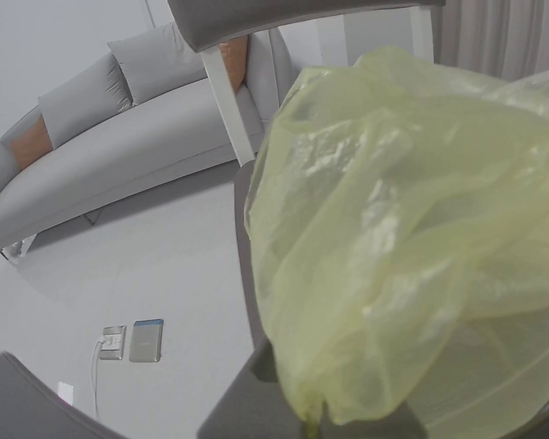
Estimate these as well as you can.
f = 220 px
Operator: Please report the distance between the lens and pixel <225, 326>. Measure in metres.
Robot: 0.615 m
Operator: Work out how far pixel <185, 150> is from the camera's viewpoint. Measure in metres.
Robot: 0.869 m
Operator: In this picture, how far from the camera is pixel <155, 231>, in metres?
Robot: 0.960 m
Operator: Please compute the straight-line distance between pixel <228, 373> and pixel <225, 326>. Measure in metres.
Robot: 0.128 m
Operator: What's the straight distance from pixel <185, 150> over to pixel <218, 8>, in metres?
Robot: 0.761 m
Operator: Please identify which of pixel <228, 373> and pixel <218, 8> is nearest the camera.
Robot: Pixel <218, 8>
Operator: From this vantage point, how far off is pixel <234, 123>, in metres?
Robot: 0.296 m
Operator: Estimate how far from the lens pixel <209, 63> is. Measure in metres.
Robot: 0.237 m
